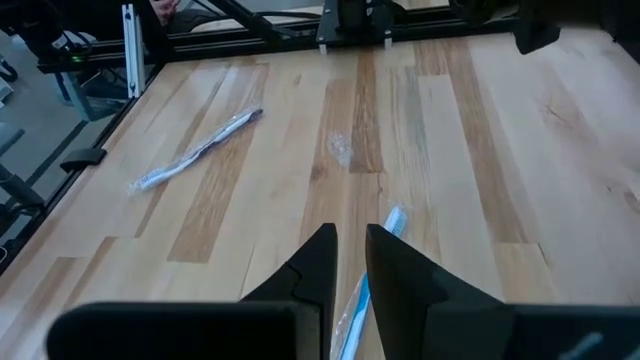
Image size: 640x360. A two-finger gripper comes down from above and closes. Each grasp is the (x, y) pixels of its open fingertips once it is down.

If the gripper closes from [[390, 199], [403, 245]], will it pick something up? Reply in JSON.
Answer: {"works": true}

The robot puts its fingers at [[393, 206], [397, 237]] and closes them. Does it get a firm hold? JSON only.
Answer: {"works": true}

